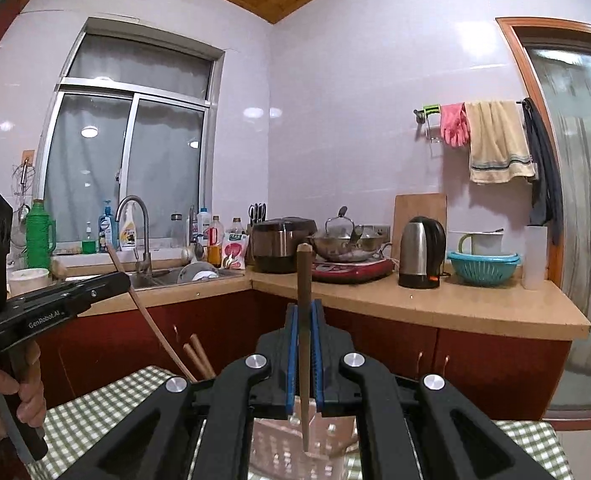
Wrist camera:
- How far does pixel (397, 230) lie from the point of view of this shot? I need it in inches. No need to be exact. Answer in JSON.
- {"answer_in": 45}
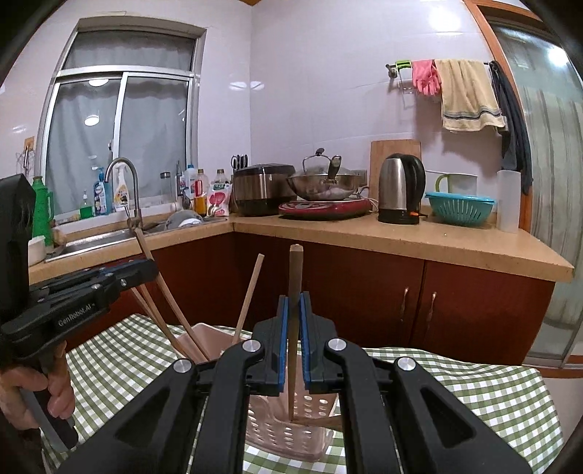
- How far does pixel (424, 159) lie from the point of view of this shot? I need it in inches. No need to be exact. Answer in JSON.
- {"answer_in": 33}
